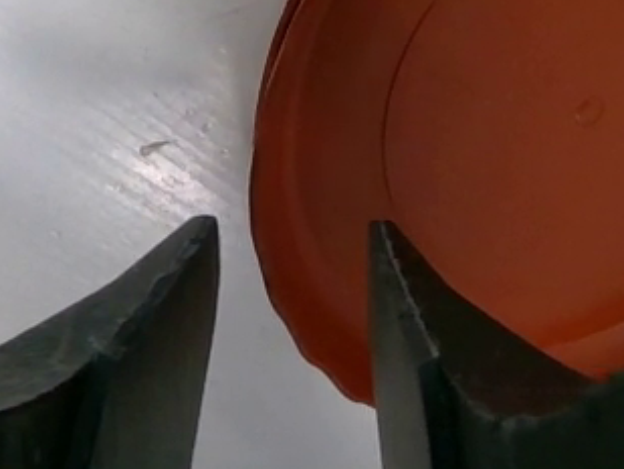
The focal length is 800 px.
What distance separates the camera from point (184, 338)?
12.3cm

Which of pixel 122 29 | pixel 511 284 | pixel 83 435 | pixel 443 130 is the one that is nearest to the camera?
pixel 83 435

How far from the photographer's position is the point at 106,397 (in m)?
0.08

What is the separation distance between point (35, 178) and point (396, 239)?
0.09 metres

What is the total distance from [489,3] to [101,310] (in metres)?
0.11

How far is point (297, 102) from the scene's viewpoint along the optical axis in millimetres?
166

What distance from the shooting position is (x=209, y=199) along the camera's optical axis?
0.19 metres

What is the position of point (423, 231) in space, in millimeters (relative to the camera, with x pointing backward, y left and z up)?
(-197, -27, 1)

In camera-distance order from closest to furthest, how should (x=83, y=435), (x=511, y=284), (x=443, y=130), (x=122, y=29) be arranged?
(x=83, y=435)
(x=122, y=29)
(x=443, y=130)
(x=511, y=284)

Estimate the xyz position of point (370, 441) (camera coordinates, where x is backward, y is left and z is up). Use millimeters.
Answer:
(-244, -17, -61)

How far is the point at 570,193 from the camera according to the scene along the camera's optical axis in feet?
0.66

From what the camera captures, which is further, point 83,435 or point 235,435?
point 235,435

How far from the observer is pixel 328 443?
0.24m

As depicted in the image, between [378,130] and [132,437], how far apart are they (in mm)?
104

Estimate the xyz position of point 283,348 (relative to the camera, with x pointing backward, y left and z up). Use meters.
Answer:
(-0.218, 0.008, -0.030)

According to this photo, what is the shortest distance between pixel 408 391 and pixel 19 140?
0.393 ft

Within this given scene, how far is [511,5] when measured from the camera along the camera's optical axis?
0.17 meters

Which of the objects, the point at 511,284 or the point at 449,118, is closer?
the point at 449,118

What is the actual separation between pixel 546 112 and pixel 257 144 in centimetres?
7.3

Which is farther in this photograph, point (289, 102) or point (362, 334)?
point (362, 334)

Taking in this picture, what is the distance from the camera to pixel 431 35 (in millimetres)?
170

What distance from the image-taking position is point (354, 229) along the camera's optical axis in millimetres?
188
